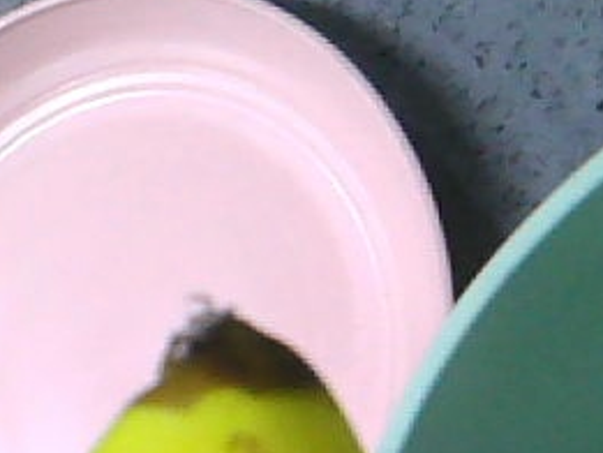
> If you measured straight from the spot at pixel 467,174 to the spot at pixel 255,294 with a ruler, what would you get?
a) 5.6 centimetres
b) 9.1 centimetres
a)
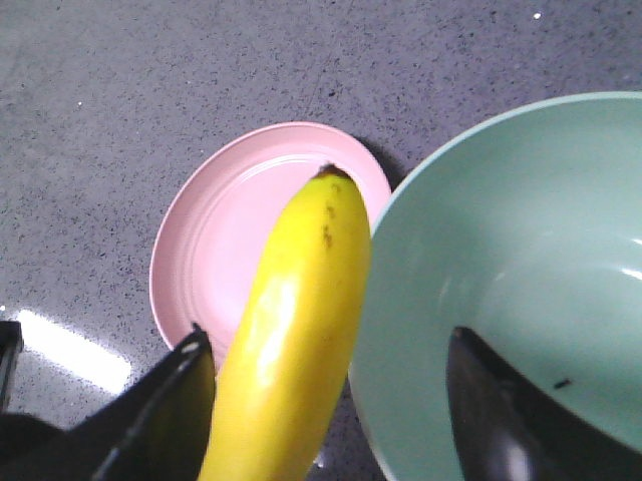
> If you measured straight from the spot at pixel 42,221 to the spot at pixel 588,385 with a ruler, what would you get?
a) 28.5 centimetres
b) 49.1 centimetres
b)
